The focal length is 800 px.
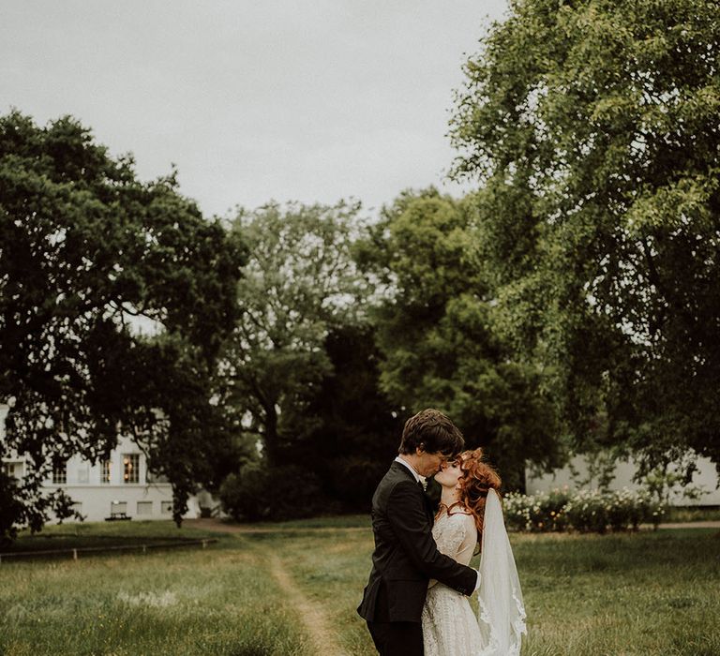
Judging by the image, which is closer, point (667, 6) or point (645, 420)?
point (667, 6)

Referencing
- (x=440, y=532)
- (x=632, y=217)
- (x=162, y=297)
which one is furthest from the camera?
(x=162, y=297)

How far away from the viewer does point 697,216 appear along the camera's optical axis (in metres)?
13.8

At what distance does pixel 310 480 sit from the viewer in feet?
165

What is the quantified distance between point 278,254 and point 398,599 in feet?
143

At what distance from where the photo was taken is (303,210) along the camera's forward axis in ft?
161

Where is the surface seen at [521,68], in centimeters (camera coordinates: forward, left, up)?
(1762, -358, 573)

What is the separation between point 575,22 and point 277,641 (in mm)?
12455

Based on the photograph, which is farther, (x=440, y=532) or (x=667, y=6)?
(x=667, y=6)

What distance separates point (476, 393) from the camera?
36.4m

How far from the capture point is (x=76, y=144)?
2600cm

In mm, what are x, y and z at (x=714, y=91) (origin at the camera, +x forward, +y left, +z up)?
(14266, -6352, 4237)

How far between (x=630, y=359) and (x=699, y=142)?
4.90 meters

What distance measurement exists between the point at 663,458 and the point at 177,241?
1572 cm

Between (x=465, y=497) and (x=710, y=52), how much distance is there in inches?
519

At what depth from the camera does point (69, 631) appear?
1078 cm

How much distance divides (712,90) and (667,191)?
6.33ft

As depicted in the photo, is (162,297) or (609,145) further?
(162,297)

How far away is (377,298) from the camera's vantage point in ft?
145

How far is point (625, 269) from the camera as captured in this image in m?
16.9

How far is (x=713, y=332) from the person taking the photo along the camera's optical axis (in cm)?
1602

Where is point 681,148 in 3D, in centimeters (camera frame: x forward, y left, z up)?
(1557, -627, 351)

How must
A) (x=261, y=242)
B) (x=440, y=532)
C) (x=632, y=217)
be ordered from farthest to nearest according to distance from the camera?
(x=261, y=242) > (x=632, y=217) > (x=440, y=532)
